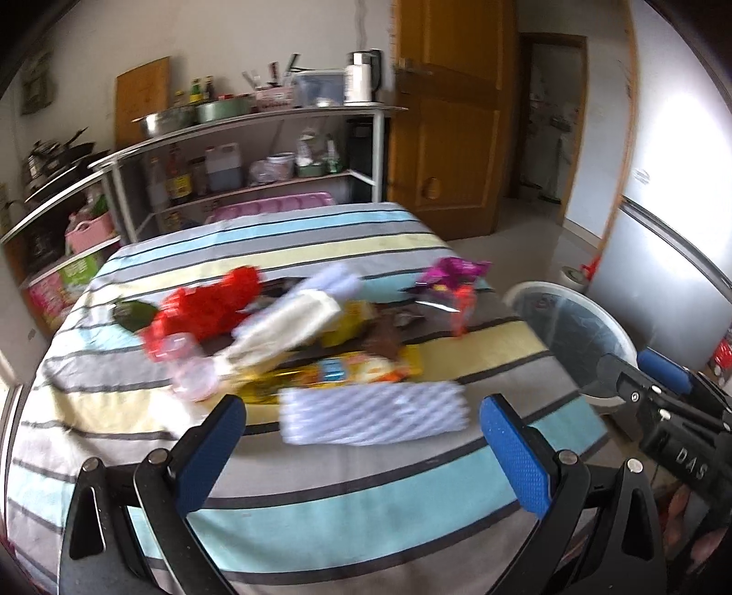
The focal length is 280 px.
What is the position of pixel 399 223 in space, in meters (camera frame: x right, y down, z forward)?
(0.060, -0.146, 0.431)

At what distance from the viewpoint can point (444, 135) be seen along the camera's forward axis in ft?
3.648

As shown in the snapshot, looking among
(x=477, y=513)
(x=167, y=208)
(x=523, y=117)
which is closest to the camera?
(x=477, y=513)

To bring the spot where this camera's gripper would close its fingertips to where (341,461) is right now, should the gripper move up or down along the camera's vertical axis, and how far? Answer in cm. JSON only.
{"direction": "down", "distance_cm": 5.4}

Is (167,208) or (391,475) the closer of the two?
(391,475)

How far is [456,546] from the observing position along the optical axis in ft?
0.356

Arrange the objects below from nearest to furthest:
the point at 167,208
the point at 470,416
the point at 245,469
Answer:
1. the point at 245,469
2. the point at 470,416
3. the point at 167,208

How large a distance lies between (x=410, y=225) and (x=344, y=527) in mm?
406

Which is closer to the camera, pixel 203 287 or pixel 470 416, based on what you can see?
pixel 470 416

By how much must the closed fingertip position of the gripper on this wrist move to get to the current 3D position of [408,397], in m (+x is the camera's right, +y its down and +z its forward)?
(0.027, 0.013, 0.026)

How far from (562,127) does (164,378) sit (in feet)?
13.410

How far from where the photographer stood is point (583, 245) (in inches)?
69.24

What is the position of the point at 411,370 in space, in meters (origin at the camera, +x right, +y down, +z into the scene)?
(0.034, 0.039, 0.191)

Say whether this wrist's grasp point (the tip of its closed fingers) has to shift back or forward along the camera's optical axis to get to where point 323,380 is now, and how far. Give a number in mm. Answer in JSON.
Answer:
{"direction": "forward", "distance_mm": 50}

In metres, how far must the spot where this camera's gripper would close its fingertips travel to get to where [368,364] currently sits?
0.056

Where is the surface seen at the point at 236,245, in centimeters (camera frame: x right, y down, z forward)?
(-18.3, -10.1, 37.4)

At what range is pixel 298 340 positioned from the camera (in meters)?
0.175

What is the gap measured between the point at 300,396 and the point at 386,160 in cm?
126.1

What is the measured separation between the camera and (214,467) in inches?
2.89

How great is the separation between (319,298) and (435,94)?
4.278 feet

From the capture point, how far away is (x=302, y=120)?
108.3 cm

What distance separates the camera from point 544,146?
238.6 centimetres

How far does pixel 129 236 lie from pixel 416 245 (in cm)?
101.0

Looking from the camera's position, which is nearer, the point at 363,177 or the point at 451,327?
the point at 451,327

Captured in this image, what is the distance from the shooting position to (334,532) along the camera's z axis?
4.68 inches

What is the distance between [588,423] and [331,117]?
1.496 meters

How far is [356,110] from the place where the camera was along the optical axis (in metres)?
0.864
